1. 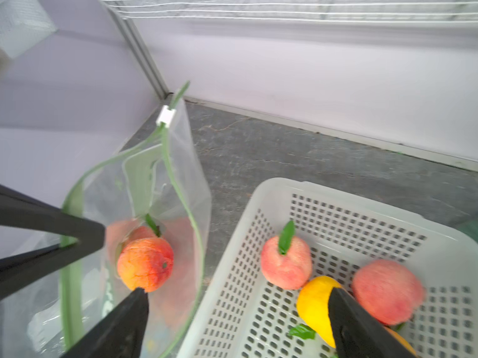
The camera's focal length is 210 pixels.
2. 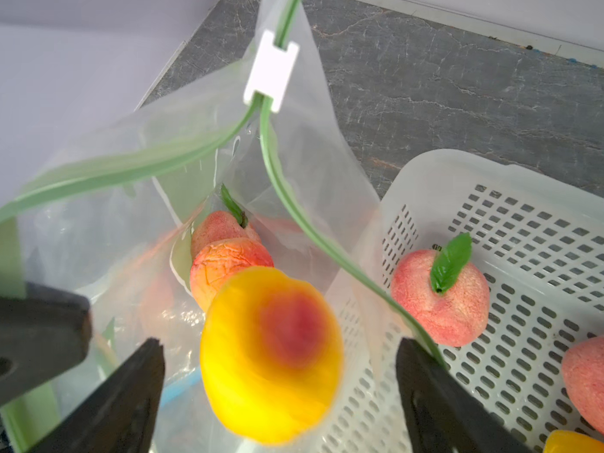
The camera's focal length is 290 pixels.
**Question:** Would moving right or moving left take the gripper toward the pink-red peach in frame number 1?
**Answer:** Right.

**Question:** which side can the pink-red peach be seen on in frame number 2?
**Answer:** Right.

